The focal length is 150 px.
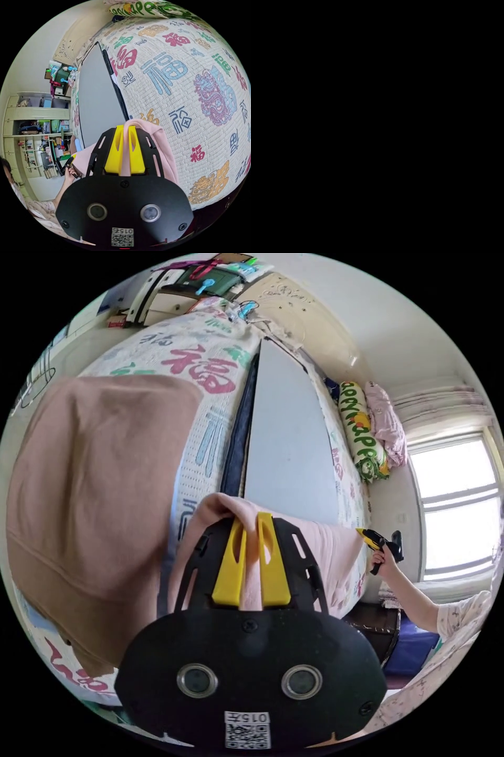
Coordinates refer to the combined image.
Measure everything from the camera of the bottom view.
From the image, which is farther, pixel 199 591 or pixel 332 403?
pixel 332 403

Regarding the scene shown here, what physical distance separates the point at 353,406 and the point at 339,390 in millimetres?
261

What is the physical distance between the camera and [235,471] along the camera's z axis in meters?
0.24

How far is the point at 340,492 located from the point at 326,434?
0.26 metres

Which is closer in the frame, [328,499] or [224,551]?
[224,551]

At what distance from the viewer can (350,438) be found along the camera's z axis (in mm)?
892

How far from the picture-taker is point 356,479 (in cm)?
91.0

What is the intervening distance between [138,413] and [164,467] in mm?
57

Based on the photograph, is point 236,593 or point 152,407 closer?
point 236,593

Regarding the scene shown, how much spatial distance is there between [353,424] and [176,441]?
49.77 inches

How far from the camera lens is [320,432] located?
1.710ft

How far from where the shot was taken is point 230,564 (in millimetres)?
77

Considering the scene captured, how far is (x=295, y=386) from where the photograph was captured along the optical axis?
0.48 meters

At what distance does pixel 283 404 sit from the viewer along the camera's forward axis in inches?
14.77

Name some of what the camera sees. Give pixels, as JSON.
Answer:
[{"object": "pink long sleeve", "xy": [336, 552]}]

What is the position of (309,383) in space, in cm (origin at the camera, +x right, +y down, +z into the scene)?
(32.2, -74.9, 63.9)

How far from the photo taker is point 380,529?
3.390ft

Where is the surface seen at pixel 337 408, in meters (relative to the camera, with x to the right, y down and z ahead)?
(0.745, -0.912, 1.014)
